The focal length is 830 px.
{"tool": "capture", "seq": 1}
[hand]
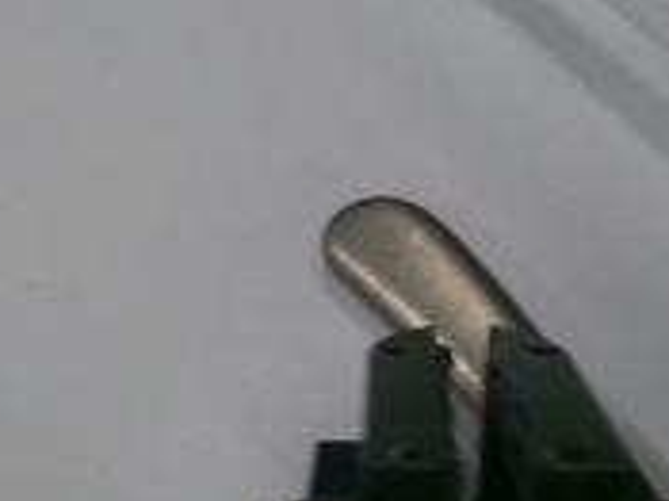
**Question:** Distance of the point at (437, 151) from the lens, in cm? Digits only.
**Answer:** 14.3

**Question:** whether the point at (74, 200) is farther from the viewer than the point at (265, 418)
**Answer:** yes

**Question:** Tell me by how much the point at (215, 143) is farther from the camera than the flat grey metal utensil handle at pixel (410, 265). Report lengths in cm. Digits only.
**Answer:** 3.8

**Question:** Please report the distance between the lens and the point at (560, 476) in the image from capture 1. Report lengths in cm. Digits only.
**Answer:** 6.8

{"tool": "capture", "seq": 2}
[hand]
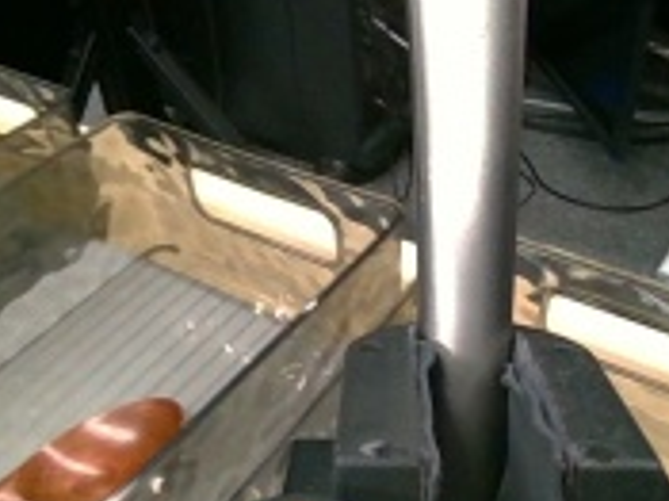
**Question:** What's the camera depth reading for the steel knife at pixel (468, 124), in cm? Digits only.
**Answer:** 8.1

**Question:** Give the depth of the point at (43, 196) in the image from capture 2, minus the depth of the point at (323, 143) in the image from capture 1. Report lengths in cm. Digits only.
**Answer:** 23.1

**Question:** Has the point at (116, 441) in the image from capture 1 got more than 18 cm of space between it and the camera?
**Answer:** no

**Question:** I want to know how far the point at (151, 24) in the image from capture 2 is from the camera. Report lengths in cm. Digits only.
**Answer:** 147.6

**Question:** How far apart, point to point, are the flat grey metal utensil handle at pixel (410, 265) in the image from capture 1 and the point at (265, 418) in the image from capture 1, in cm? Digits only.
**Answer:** 3.1

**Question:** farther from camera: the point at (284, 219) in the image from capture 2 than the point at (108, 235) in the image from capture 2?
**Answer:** no

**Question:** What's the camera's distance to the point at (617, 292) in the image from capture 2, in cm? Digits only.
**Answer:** 28.1

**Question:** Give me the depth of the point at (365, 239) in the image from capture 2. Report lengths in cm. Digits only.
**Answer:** 33.8

